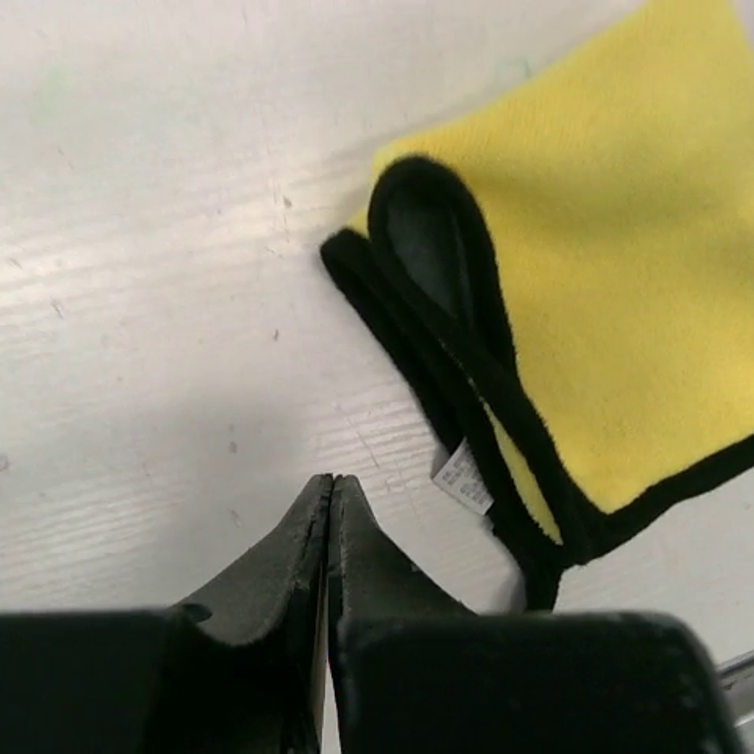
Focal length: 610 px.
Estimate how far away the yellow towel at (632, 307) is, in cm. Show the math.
Physical size ≈ 15.3 cm
Opposite edges: (504, 97), (734, 474)
Apparent size = sqrt((734 - 504)^2 + (474 - 97)^2) = 442 px
Depth = focal length * physical size / apparent size = 610 * 15.3 / 442 = 21.1 cm
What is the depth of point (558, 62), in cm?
20.0
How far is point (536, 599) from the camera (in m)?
0.211
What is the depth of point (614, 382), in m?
0.204
